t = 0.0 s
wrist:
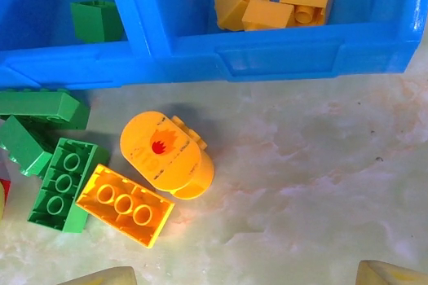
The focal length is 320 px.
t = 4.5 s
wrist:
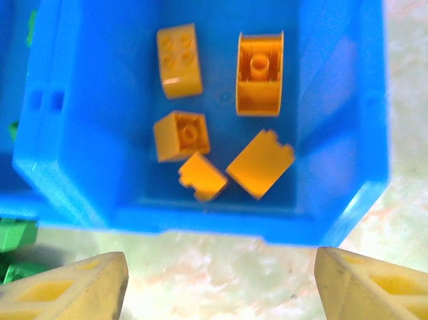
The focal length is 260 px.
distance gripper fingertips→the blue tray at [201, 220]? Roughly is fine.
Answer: 71mm.
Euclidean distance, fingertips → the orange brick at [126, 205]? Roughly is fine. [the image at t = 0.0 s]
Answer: 142mm.
